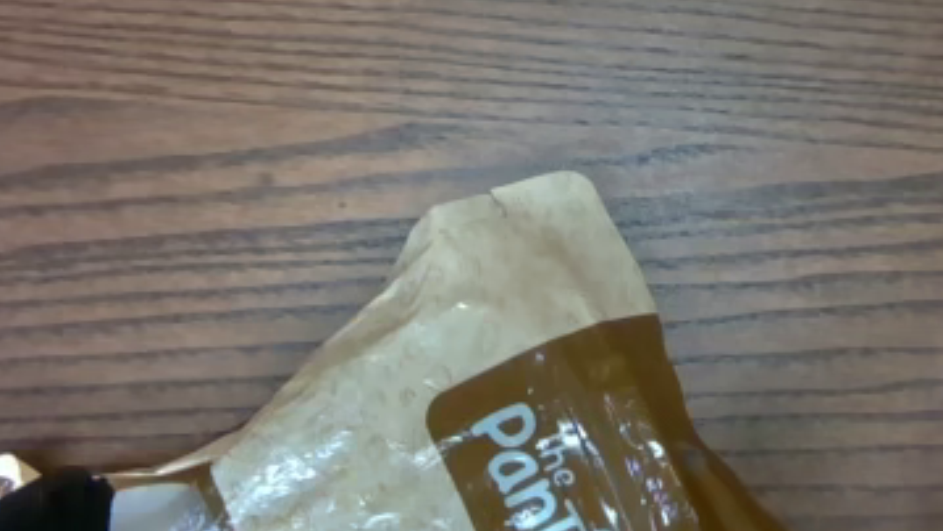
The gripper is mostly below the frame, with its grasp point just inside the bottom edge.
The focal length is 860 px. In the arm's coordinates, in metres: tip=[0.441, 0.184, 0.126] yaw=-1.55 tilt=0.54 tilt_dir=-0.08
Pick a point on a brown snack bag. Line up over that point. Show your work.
Brown snack bag: pixel (471, 506)
Going straight down, the gripper lands at: (537, 412)
Error right in the image ≈ -0.013 m
Error up in the image ≈ -0.019 m
Image right, in the arm's axes = (cos(yaw), sin(yaw)) = (cos(-1.55), sin(-1.55)) = (0.021, -1.000)
Image up, in the arm's axes = (-sin(yaw), cos(yaw)) = (1.000, 0.021)
Move = error right × image right + error up × image up = -0.013 × (0.021, -1.000) + (-0.019) × (1.000, 0.021) = (-0.019, 0.013) m
Goal = tip + move = (0.441, 0.184) + (-0.019, 0.013) = (0.422, 0.197) m
Length of the move = √((-0.019)² + 0.013²) = 0.023 m
Lined up before the move (within 0.02 m)? 0.023 ≥ 0.02, so no
